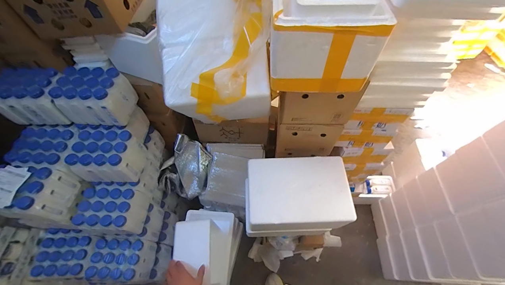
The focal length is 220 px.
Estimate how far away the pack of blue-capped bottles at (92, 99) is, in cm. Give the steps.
Edge pixels: (48, 94), (137, 95)
Physical size ≈ 31.9 cm
Apparent size = √((137 − 48)² + (95 − 94)²) = 89 px
Depth = focal length × physical size / apparent size = 220 × 31.9 / 89 = 78.9 cm
